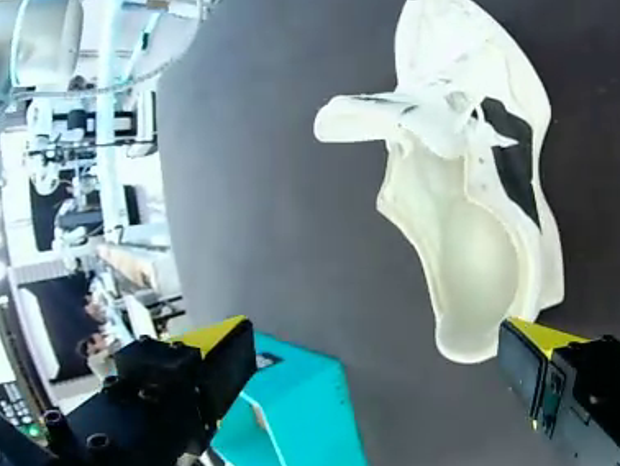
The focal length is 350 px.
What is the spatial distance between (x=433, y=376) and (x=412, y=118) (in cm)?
31.2

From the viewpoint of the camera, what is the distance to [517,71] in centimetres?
19.5

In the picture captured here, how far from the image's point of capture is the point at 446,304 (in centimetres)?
22.1

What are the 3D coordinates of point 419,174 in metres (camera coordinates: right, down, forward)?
(0.072, -0.038, 0.220)

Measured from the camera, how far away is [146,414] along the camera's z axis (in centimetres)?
6.0

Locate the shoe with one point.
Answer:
(471,201)

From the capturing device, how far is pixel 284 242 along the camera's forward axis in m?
0.508

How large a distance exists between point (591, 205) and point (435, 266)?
0.442 ft

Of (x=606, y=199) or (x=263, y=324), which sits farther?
(x=263, y=324)

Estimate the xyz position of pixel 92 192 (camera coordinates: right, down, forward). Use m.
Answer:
(-3.054, -0.439, 4.118)

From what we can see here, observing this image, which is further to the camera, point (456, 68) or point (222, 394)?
point (456, 68)

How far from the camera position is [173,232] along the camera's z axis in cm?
93.0

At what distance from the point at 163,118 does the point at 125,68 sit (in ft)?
13.011

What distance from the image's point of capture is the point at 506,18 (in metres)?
0.217

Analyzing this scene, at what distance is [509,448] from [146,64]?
4.593m

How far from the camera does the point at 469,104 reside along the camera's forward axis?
18.9 cm

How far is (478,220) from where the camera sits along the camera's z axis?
0.229 metres

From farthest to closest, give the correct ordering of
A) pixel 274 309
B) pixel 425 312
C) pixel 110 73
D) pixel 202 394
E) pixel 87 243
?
pixel 87 243 → pixel 110 73 → pixel 274 309 → pixel 425 312 → pixel 202 394
